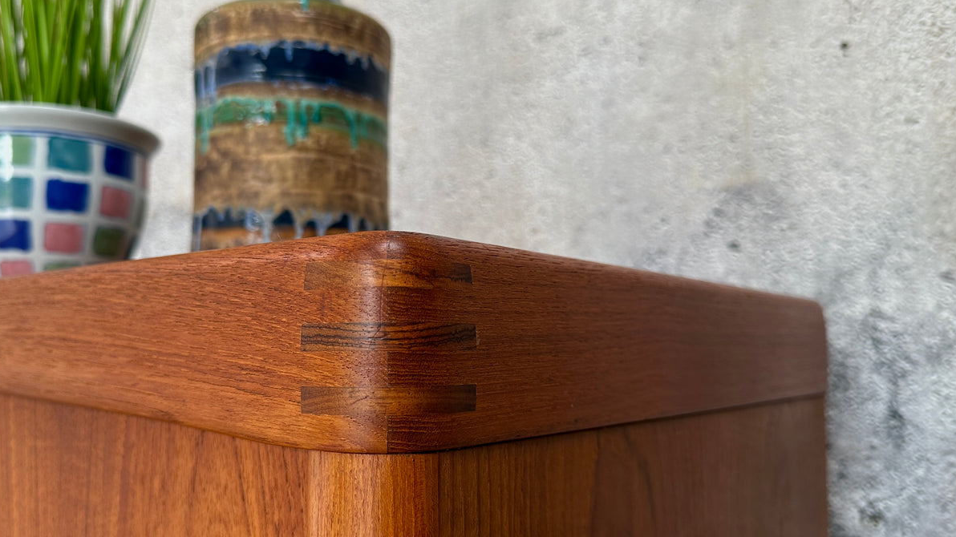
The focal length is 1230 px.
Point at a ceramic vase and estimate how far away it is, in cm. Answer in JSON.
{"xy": [290, 94], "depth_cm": 68.1}
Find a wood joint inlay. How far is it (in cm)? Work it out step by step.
Location: (389, 336)
Edge pixels: (301, 336), (477, 336)
Span in pixels = 477 - 301 = 176 px
Actual span: about 6.3 cm
Distance = focal length * actual span / span in pixels = 1230 * 6.3 / 176 = 44.0 cm
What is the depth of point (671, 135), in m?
0.847
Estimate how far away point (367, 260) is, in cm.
43.6
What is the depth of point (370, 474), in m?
0.439
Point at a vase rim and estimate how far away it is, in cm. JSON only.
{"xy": [45, 120], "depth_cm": 74.6}
